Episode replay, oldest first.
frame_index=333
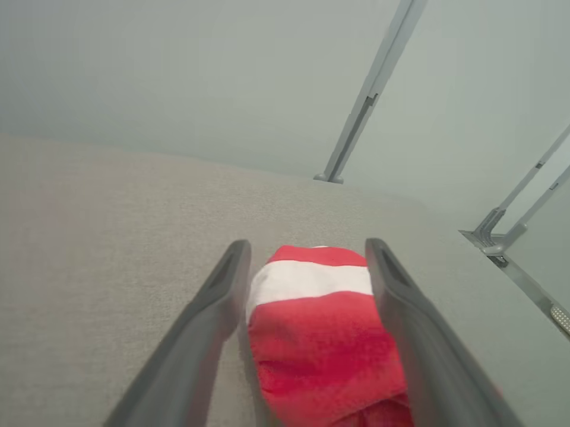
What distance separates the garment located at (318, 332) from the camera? I'd say 0.168 m.
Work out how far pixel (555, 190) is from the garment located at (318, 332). Straight line: 1.398 m.
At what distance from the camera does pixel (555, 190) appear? Approximately 1.058 m.
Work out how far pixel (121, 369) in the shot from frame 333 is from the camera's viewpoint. Roughly 0.184 m.
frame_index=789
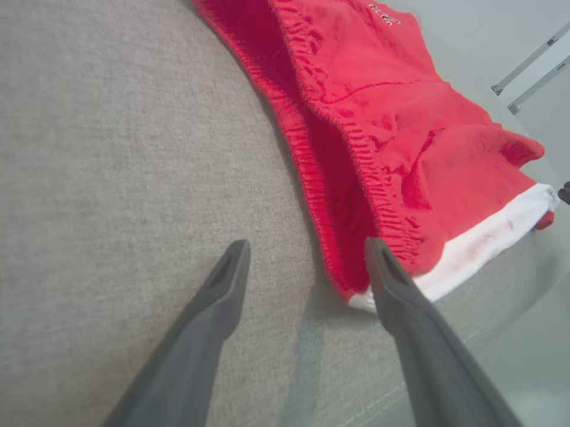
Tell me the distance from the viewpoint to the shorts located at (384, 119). About 0.152 m.
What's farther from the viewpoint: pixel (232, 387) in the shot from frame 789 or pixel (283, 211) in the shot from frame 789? Farther: pixel (283, 211) in the shot from frame 789
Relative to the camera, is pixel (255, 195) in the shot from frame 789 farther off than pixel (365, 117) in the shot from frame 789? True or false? false
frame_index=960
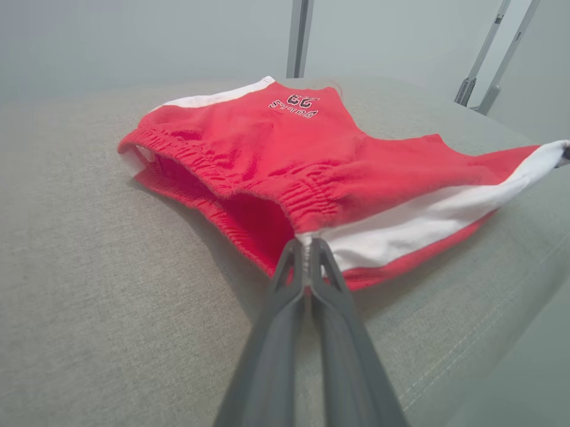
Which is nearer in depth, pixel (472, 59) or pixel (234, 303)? Pretty sure it's pixel (234, 303).
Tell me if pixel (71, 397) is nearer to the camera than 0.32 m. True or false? true
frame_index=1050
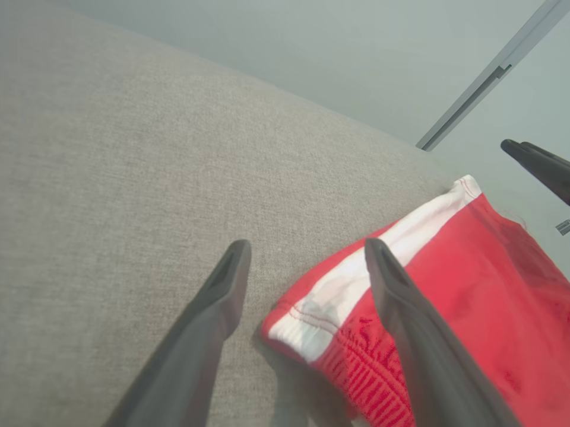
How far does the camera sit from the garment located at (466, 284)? That's 0.199 m.
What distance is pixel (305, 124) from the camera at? Close to 0.276 m.
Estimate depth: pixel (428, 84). Roughly 0.633 m.
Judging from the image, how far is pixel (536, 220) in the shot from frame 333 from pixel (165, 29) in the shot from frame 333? 1.435 m
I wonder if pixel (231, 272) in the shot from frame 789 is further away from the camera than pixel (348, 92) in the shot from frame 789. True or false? false
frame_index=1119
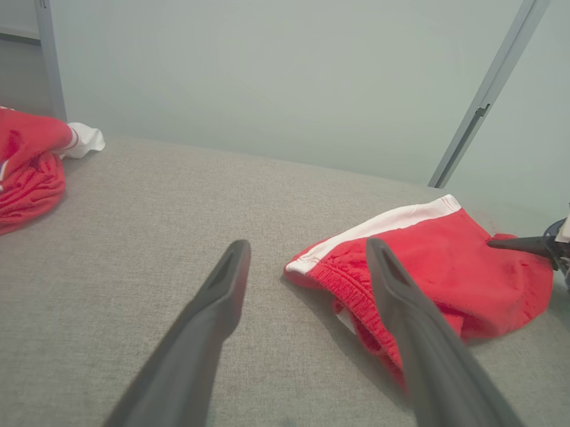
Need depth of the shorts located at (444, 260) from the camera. Approximately 0.247 m.
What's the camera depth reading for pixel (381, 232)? I'd estimate 0.296 m.
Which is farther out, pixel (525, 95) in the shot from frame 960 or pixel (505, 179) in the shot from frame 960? The more distant is pixel (525, 95) in the shot from frame 960.
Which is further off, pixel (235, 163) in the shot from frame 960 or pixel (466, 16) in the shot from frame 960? Pixel (466, 16) in the shot from frame 960 sits farther back.
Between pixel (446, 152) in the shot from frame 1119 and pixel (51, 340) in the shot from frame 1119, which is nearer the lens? Going with pixel (51, 340) in the shot from frame 1119.
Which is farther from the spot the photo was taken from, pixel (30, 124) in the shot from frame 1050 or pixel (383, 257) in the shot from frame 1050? Pixel (30, 124) in the shot from frame 1050 is further.
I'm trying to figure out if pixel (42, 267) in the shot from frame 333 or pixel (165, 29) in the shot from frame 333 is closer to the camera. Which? I'd say pixel (42, 267) in the shot from frame 333.
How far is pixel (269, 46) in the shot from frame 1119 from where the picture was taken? Estimated at 0.636 m.
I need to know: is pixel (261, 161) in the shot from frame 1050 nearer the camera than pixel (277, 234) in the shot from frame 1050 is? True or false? false
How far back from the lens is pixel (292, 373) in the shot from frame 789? About 0.108 m from the camera.
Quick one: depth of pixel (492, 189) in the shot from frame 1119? I'd say 0.872 m.
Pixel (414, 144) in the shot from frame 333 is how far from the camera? 0.906 m.
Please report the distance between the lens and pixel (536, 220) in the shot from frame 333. The camera is 1.116 m from pixel (536, 220) in the shot from frame 333.
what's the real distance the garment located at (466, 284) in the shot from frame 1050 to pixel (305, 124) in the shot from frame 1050 Close to 0.193 m.
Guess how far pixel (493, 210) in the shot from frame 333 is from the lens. That's 1.263 m.
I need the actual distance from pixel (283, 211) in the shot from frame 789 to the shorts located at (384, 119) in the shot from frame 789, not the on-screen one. Estimated: 0.074 m.
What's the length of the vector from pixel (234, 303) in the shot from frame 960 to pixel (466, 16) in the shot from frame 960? Roughly 1.358 m in a straight line.
